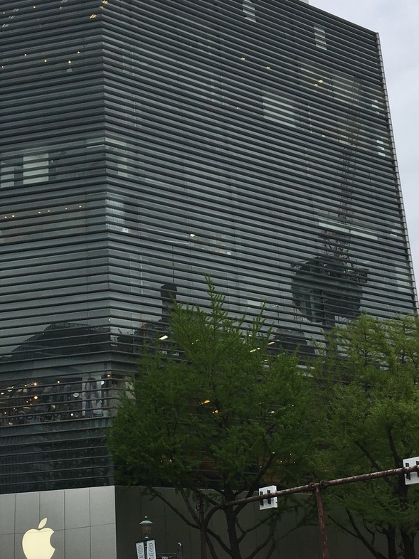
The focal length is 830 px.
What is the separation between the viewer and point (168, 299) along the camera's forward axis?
42.9 meters

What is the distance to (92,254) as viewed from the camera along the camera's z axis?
41768 millimetres

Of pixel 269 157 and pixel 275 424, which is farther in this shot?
pixel 269 157

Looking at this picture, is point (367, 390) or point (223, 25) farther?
point (223, 25)

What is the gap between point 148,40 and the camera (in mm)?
48227

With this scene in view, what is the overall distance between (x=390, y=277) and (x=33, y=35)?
26562 millimetres

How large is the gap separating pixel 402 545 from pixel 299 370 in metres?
9.67

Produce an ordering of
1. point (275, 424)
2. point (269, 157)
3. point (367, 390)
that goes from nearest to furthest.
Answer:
point (275, 424) < point (367, 390) < point (269, 157)

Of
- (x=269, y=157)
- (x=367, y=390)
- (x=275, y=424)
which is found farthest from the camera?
(x=269, y=157)

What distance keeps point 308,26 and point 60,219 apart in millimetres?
25378

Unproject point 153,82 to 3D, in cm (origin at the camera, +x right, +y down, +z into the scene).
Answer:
(-320, -1114, 4732)

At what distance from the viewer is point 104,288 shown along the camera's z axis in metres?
41.1

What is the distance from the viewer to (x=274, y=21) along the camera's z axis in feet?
184

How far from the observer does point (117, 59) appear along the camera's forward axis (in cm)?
4636

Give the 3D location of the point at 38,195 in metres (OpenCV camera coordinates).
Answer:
(-9.03, -4.42, 43.61)

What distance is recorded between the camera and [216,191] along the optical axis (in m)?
47.4

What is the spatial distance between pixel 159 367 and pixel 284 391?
6.14 m

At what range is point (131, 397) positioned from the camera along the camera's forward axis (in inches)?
1575

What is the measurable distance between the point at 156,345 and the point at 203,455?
672 cm

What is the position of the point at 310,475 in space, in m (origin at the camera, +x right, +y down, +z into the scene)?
(4.72, 9.18, 39.02)

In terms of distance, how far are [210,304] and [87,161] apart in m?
9.94

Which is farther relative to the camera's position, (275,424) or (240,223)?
(240,223)

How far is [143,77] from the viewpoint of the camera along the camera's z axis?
154 ft
